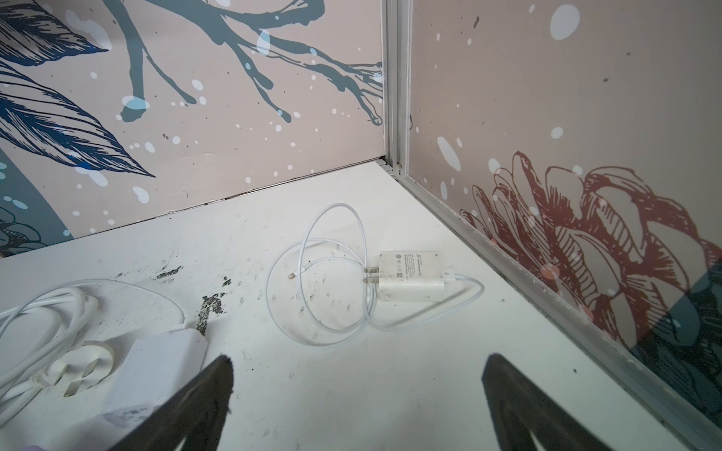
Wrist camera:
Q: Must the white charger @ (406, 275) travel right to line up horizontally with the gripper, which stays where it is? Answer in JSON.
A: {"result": false}
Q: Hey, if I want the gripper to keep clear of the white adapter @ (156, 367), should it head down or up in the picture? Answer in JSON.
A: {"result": "up"}
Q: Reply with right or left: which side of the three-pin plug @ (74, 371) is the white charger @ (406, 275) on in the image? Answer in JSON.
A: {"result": "right"}
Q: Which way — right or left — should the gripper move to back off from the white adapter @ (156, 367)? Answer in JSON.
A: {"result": "right"}
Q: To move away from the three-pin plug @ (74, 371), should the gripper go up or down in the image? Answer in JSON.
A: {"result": "up"}
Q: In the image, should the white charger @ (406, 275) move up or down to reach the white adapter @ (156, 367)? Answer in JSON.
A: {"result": "down"}
